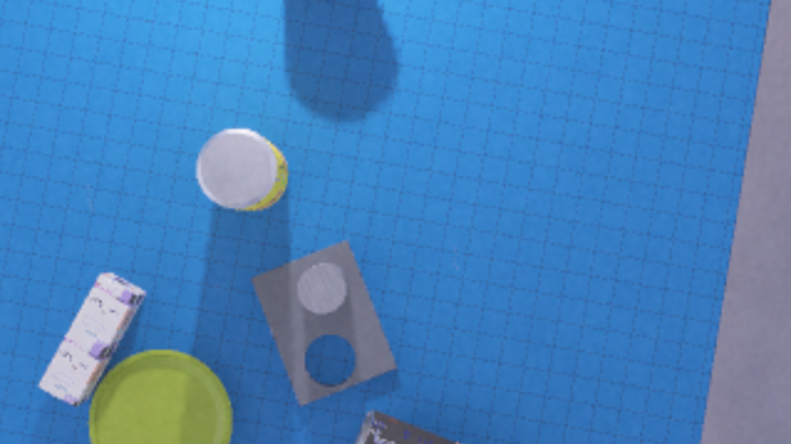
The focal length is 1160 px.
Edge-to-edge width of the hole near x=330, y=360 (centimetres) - 4.7 cm
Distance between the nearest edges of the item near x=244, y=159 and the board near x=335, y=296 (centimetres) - 5.5 cm
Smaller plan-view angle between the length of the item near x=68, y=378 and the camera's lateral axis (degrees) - 61°
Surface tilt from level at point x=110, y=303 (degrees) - 1°
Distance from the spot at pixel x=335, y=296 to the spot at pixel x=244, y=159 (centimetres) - 14.5 cm
